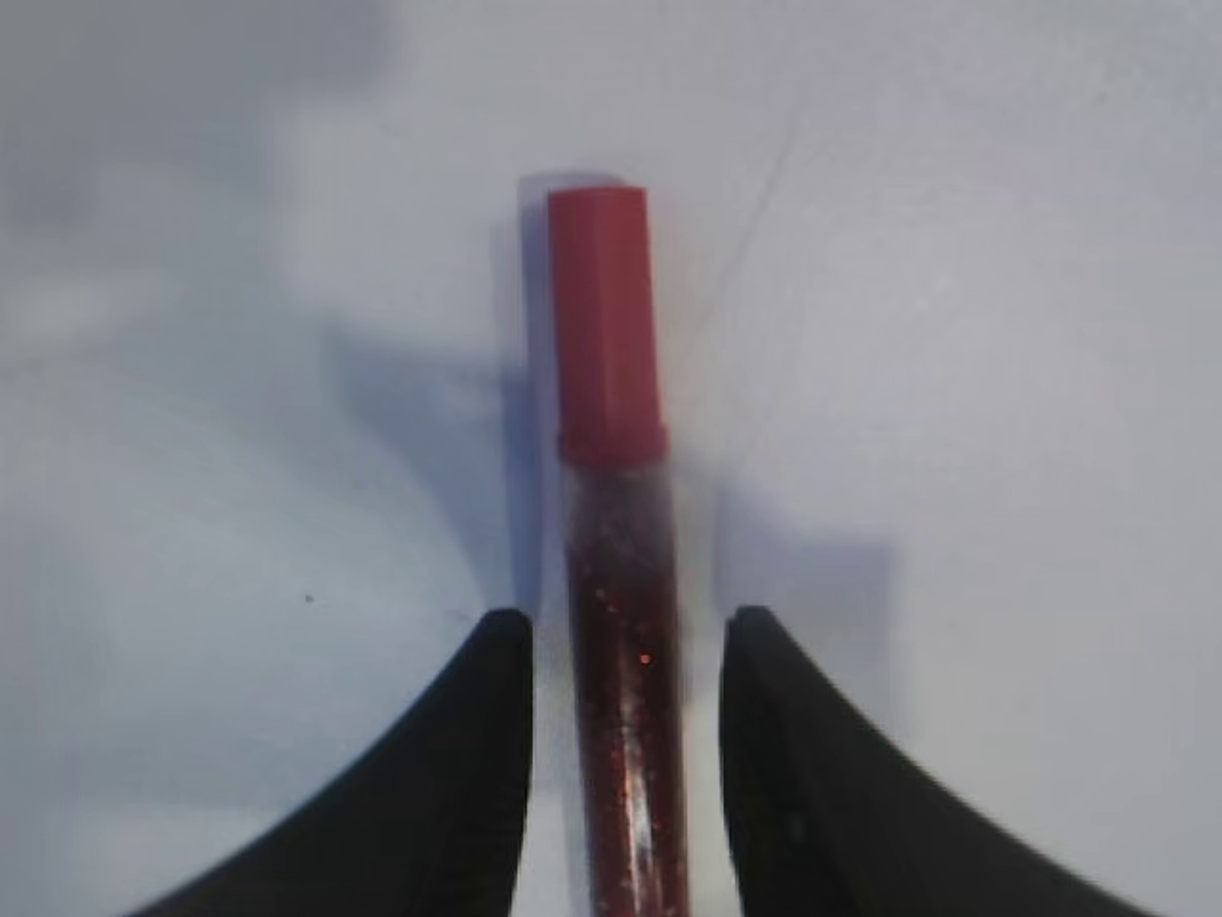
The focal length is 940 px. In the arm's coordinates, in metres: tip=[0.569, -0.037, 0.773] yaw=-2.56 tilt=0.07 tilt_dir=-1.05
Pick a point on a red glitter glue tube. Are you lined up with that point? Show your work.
Red glitter glue tube: at (613, 434)
Going straight down, the gripper lands at: (629, 674)
Gap right in the picture ≈ -0.003 m
Gap up in the picture ≈ 0.032 m
Picture right, in the arm's axes = (cos(yaw), sin(yaw)) = (cos(-2.56), sin(-2.56)) = (-0.836, -0.549)
Picture up, in the arm's axes = (-sin(yaw), cos(yaw)) = (0.549, -0.836)
Move = gap right * picture right + gap up * picture up = -0.003 * (-0.836, -0.549) + 0.032 * (0.549, -0.836) = (0.020, -0.025) m
Target = tip + move = (0.569, -0.037) + (0.020, -0.025) = (0.589, -0.062) m
Distance to move = sqrt(0.020^2 + (-0.025)^2) = 0.032 m
Lined up (within 0.02 m)? 0.032 >= 0.02, so no
